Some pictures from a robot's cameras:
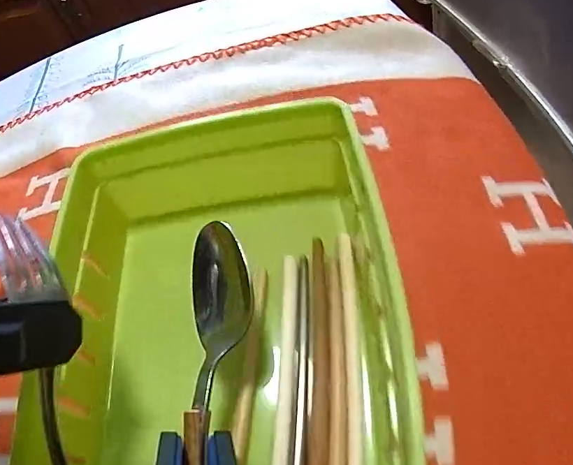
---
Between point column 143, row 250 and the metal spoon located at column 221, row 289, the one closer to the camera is the metal spoon located at column 221, row 289.
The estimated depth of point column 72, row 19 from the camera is 767 mm.
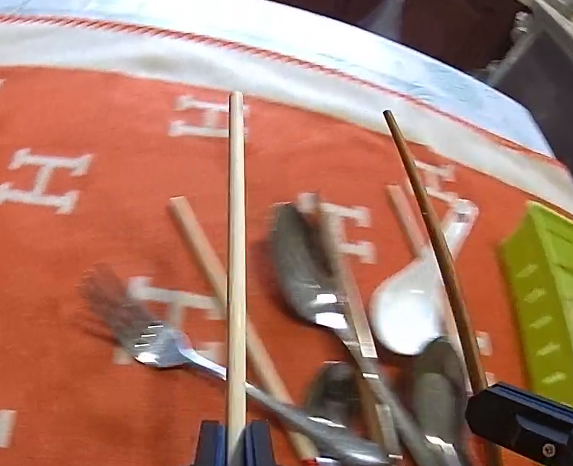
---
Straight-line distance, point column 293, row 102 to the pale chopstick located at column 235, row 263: 218 mm.
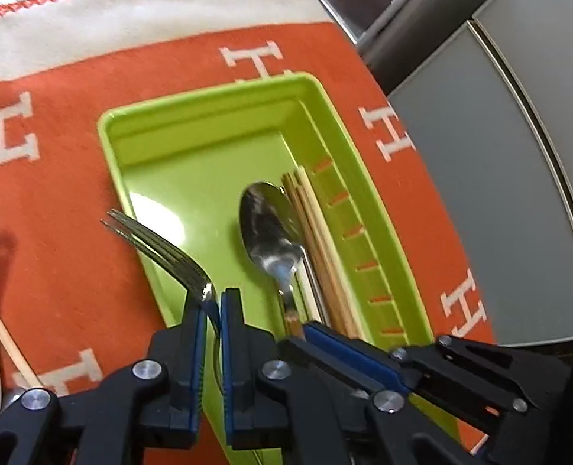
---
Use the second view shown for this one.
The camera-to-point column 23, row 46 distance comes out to 279 mm.
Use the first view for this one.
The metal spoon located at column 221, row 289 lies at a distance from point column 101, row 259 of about 64 mm.
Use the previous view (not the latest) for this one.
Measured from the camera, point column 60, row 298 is 185 mm away.
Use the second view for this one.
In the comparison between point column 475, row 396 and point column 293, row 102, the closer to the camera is point column 475, row 396.
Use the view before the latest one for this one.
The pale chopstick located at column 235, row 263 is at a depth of 144 mm.
